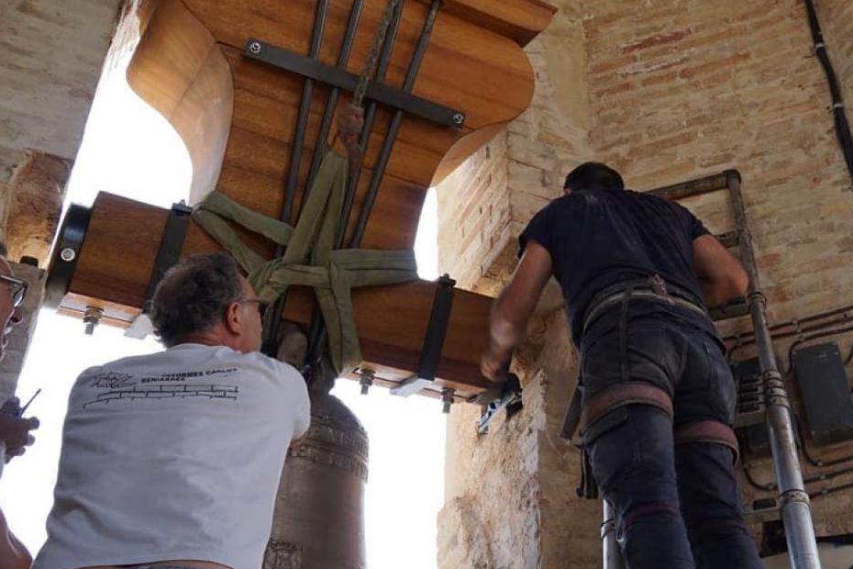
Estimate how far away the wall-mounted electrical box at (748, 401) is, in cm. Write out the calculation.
Endpoints: (743, 360), (755, 458)
True size ≈ 31.8 cm
Size in pixels = √((755 − 743)² + (458 − 360)²) = 99 px
Focal length ≈ 1100 px
Distance = focal length × true size / size in pixels = 1100 × 31.8 / 99 = 353.3 cm
